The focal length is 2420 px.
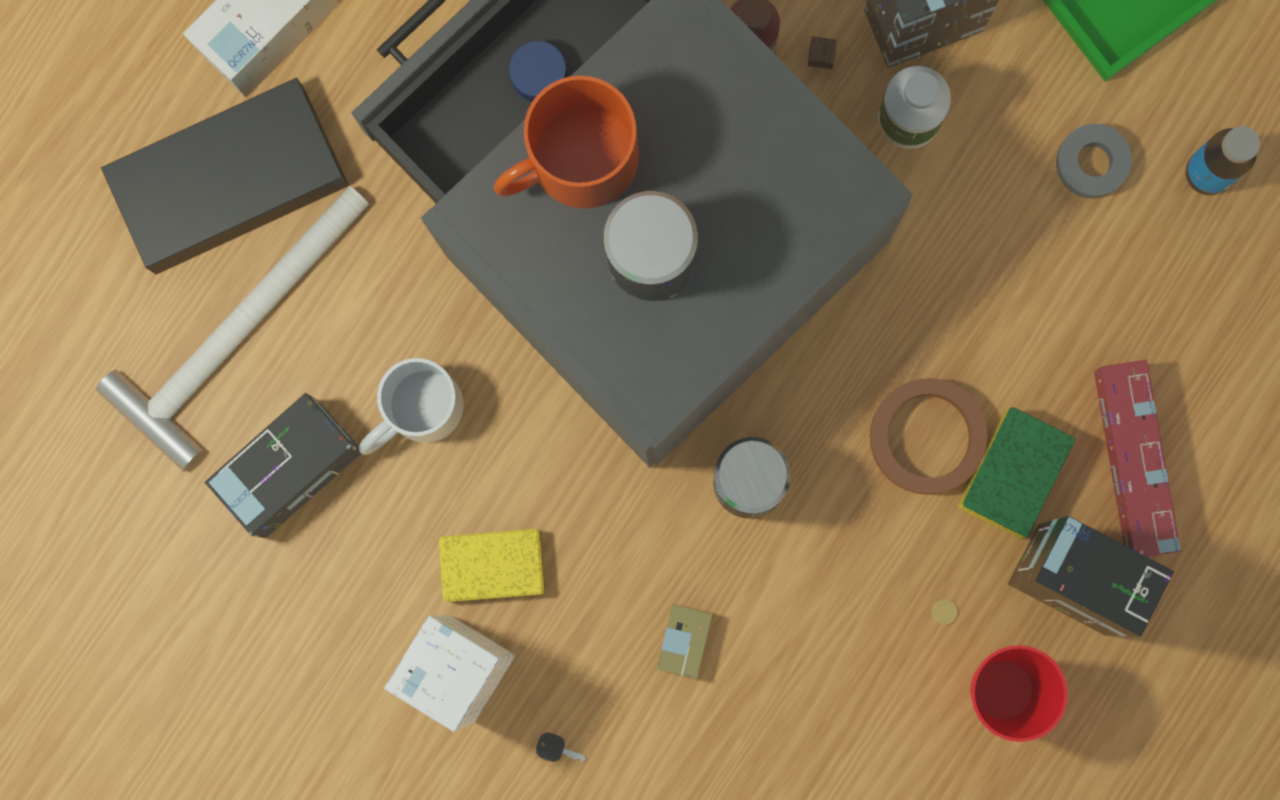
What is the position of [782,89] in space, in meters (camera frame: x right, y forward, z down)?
(0.119, 2.020, -0.259)

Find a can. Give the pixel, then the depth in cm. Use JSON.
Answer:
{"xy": [751, 477], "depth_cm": 208.5}

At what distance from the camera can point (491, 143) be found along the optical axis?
6.958 ft

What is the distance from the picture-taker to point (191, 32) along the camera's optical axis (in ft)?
7.144

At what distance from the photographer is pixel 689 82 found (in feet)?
6.636

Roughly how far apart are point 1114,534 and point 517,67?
2.241 ft

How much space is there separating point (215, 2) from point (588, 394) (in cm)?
51.2

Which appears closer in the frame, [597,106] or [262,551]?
[597,106]

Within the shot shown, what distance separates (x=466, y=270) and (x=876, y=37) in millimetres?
455

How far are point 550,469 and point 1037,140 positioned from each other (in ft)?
1.776

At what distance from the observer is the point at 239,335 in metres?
2.207

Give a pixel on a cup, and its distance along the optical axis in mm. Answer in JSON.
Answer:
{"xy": [1019, 693], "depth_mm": 2181}

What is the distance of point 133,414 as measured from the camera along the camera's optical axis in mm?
2198

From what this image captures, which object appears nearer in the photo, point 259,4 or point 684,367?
point 684,367

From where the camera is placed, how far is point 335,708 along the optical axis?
7.204 ft

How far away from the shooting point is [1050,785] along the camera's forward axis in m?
2.177

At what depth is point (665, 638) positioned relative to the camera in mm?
2168

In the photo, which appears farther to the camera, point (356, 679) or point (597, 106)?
point (356, 679)

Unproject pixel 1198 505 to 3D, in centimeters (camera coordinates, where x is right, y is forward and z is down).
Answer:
(50.7, 219.7, 9.6)
